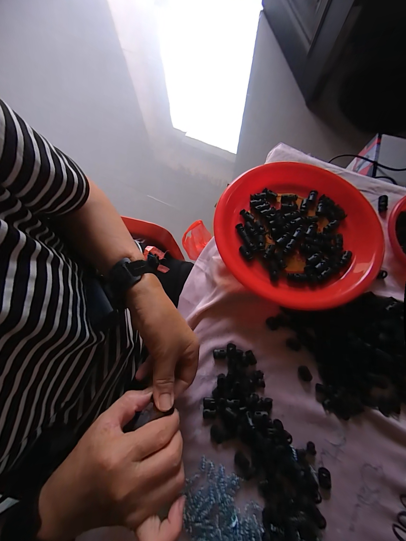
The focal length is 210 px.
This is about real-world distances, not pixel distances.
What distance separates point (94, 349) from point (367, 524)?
0.419 meters

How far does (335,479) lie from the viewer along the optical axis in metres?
0.284

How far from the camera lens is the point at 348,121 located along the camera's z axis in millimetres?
986

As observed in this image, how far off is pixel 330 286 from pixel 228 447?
27.5 centimetres

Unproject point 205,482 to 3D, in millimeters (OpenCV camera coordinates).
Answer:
(3, 290, 286)

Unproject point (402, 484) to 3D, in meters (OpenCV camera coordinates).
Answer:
(0.262, 0.281, 0.276)

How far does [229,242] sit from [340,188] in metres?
0.211

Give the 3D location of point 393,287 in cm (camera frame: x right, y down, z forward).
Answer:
(30.9, 2.7, 34.0)

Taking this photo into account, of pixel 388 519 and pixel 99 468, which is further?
pixel 388 519

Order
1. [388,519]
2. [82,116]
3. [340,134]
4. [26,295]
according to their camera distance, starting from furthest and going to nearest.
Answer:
[82,116] > [340,134] > [388,519] > [26,295]

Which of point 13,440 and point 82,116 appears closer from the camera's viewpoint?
point 13,440

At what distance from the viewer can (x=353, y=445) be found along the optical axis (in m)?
0.291

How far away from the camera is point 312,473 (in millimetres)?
281

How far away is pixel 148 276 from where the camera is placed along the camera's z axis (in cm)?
25.9

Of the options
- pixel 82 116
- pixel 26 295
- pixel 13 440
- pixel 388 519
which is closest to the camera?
pixel 26 295

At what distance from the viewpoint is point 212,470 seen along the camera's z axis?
0.950 feet

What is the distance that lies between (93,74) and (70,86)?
244 mm

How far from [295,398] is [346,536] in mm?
163

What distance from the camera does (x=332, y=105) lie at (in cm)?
95.8

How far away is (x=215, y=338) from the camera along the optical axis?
1.092ft

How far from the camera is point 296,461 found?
282 millimetres

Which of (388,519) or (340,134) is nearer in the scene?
(388,519)

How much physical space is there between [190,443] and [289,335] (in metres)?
0.211
